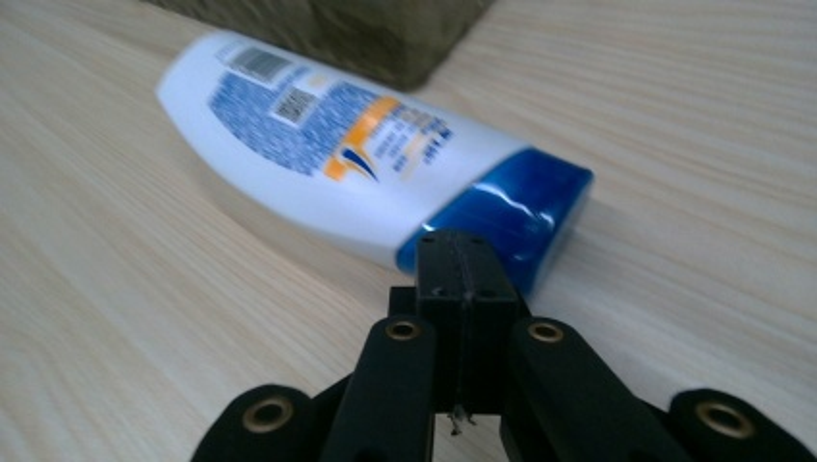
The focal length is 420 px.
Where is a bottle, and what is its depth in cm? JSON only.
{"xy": [328, 145], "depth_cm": 13.6}
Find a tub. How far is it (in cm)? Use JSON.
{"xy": [345, 29], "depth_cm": 17.7}
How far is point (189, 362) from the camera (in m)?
0.140
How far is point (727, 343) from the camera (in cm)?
11.8
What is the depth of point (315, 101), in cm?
14.3
